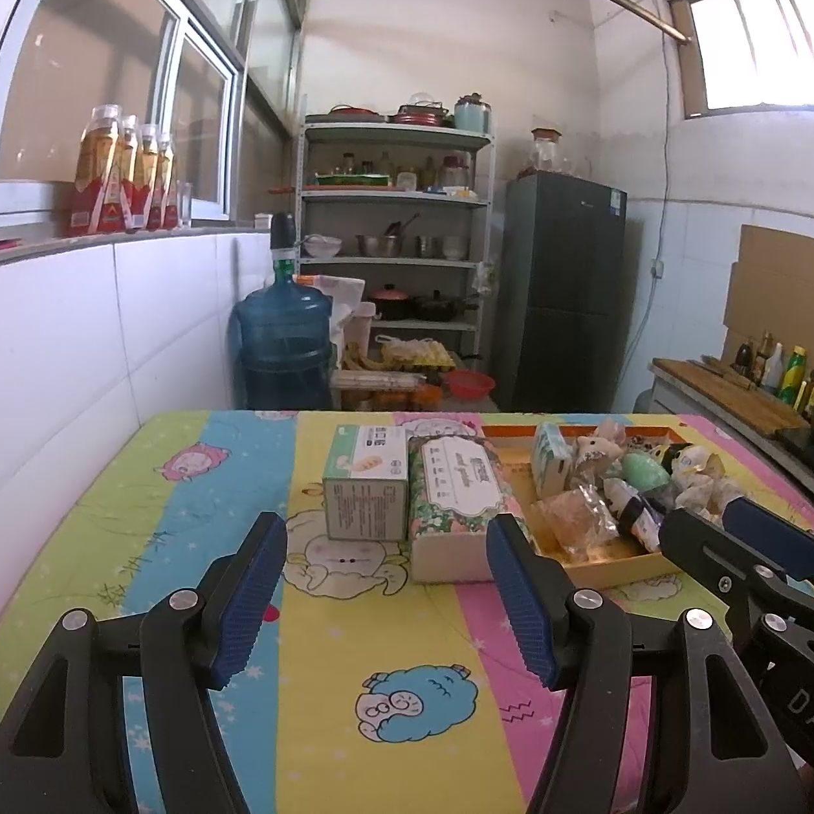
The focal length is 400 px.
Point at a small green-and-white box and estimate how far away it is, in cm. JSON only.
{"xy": [366, 464], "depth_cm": 31.7}
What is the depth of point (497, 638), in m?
0.240
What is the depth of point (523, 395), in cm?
213.3
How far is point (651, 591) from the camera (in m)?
0.262
